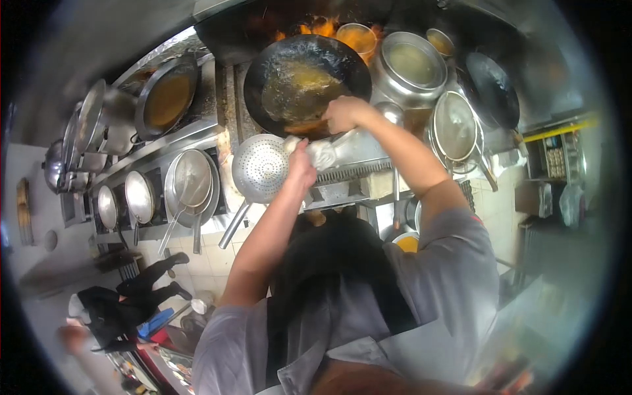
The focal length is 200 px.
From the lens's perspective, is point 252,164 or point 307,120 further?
point 252,164

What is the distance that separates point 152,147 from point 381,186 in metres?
1.039

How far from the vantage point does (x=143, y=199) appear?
2.560 feet

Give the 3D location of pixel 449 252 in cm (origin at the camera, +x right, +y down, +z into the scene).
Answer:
(16.8, 7.6, 18.8)

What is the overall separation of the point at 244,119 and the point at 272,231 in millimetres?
584

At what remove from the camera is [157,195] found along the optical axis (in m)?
0.835

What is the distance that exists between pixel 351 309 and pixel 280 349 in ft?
0.327

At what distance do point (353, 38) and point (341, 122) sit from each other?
0.479 meters

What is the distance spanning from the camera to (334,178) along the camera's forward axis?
0.807 m

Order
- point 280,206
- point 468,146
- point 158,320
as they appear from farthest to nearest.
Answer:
point 158,320, point 468,146, point 280,206

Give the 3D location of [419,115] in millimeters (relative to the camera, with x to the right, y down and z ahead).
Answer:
(489, -320, 747)

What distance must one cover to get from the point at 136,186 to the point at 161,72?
571mm

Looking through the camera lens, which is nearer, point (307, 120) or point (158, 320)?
point (307, 120)

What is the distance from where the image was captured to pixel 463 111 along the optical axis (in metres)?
0.529

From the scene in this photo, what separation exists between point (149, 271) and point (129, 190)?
126.9 centimetres

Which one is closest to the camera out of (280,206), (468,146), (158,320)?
(280,206)

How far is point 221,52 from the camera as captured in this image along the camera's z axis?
706 millimetres

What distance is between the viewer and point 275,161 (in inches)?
30.05

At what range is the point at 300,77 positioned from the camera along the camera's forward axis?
690 millimetres

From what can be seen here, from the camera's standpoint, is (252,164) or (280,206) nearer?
(280,206)

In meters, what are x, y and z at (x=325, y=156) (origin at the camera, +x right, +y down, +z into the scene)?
(0.047, -0.083, 0.525)

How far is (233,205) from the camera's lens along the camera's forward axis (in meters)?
0.762

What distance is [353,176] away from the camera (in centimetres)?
79.2
